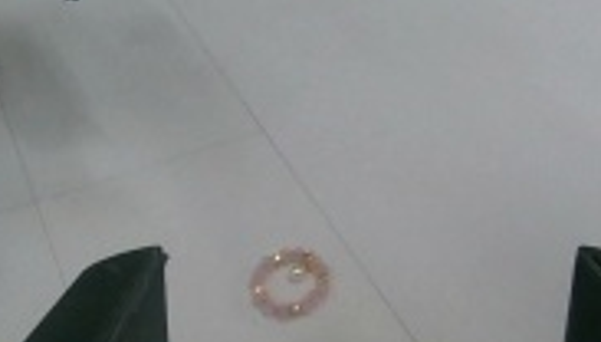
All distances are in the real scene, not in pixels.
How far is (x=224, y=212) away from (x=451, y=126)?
10.1 cm

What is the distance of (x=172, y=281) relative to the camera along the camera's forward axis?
0.778 ft

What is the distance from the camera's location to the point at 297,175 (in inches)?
10.82

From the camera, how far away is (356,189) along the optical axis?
26.9 centimetres

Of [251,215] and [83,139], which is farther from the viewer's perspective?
[83,139]

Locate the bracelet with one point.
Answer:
(293, 281)

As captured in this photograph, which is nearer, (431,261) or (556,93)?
(431,261)

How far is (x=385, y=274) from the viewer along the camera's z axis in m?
0.239

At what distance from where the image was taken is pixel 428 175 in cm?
27.5

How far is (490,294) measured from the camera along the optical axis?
23.2 centimetres

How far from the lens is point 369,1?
1.202 ft

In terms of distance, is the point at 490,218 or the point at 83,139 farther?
the point at 83,139

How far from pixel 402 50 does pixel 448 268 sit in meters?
0.129

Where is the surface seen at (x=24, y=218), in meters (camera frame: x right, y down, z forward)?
(-0.100, 0.017, 0.258)

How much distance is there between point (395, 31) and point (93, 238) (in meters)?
0.177

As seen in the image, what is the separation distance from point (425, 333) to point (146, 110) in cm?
15.3

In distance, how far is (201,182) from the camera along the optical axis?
10.70 inches

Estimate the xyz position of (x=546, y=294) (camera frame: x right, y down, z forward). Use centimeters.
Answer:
(8.1, 4.1, 23.2)
